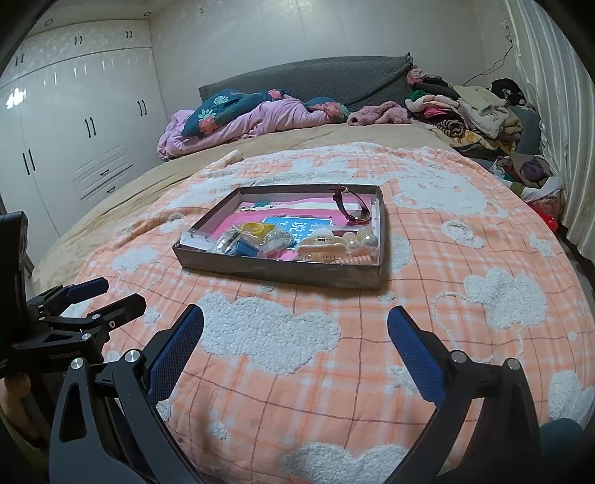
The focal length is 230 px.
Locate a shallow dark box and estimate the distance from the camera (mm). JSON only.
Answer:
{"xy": [275, 269], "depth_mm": 272}

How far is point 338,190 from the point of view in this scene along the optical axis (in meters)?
0.328

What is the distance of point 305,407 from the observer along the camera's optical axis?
16.3 cm

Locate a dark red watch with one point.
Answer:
[353,208]

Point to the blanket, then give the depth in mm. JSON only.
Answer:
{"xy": [446, 298], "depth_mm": 213}

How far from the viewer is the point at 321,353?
20.7 centimetres

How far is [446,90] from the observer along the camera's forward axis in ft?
3.851

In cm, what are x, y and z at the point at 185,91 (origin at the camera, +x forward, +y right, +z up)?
(211.8, -136.0, 189.3)

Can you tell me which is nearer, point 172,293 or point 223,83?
point 172,293

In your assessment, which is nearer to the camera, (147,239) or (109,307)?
(109,307)

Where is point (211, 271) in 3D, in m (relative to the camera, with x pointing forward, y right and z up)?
(0.321, -0.124, -0.040)

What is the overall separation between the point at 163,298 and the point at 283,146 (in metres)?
0.896

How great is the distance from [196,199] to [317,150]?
466 mm

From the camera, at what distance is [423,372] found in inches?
2.70

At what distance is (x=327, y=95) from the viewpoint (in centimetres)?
172.3

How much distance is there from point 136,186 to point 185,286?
44.04 inches

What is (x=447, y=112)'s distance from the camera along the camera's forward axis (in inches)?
44.16

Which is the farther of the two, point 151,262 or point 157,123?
point 157,123

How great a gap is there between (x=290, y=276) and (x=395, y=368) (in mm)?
159

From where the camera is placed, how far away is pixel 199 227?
0.384 m
